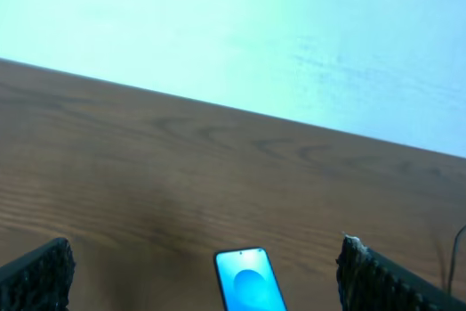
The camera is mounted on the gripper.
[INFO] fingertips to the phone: Right by 5 cm, then down by 23 cm, then forward by 17 cm.
